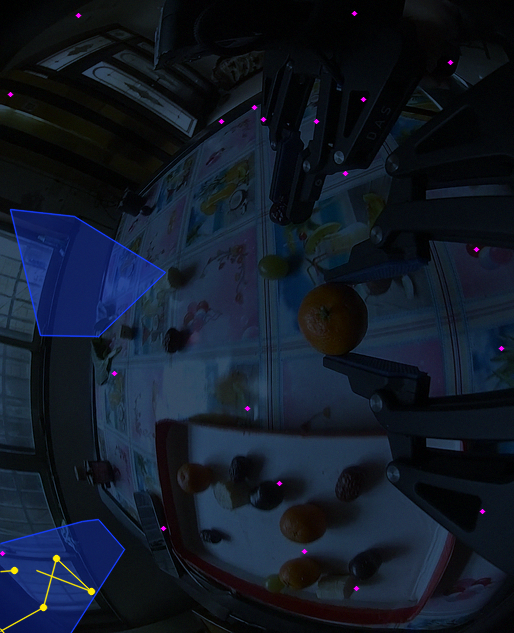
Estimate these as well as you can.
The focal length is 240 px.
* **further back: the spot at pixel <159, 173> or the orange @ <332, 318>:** The spot at pixel <159, 173>.
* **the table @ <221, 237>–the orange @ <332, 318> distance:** 22.2 cm.
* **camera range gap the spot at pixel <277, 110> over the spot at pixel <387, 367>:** 4.8 cm.
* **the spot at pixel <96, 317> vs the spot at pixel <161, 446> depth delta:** 25.4 cm.
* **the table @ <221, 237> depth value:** 28.1 cm.
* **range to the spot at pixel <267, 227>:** 24.0 cm.
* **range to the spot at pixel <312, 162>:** 11.6 cm.
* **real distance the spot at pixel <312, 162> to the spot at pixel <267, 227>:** 12.7 cm.
